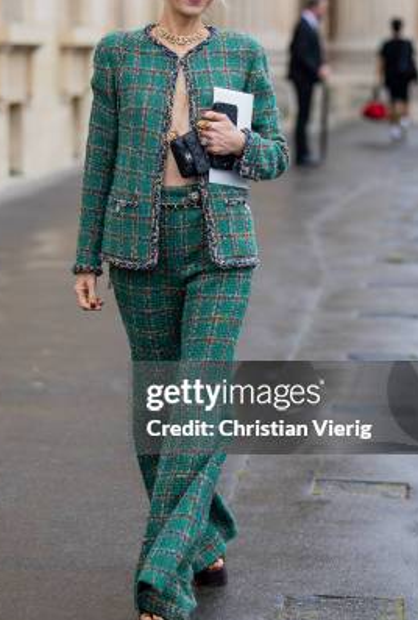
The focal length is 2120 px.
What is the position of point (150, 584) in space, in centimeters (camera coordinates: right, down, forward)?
(-14, 66, 513)

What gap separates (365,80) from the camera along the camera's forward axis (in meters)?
37.1

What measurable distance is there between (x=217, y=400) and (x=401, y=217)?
12.4 m

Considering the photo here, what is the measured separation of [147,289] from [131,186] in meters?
0.27

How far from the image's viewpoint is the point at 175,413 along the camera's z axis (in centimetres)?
533

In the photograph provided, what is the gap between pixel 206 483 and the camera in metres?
5.30

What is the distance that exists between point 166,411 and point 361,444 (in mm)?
2452

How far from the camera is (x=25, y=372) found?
9258 mm

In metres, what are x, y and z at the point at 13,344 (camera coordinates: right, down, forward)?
(-0.93, 0.16, 10.04)

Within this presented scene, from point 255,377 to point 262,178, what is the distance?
3723 mm

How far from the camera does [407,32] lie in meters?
37.9

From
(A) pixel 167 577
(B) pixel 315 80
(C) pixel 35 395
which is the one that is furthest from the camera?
(B) pixel 315 80

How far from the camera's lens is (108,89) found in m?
5.48

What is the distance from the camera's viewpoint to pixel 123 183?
5429 millimetres

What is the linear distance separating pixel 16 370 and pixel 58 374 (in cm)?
20

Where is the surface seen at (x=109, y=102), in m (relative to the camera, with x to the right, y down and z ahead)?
(-0.26, -0.54, 5.49)

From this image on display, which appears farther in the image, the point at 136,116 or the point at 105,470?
the point at 105,470

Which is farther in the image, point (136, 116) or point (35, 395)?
point (35, 395)

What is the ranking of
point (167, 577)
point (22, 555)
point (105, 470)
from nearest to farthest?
point (167, 577) < point (22, 555) < point (105, 470)

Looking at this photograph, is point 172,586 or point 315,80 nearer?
point 172,586

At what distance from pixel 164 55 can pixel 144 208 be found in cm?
40

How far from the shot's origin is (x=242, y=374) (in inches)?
366

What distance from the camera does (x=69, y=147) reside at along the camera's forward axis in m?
22.8
